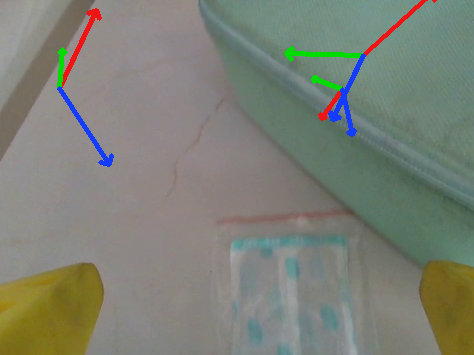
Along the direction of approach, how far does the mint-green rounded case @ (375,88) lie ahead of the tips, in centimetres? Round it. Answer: 5
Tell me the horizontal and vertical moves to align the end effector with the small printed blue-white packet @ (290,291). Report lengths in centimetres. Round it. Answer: right 2 and down 7
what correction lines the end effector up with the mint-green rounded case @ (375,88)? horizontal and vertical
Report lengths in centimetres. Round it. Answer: right 4 and up 4
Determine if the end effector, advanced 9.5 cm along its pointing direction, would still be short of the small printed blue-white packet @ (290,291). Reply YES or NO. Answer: NO.
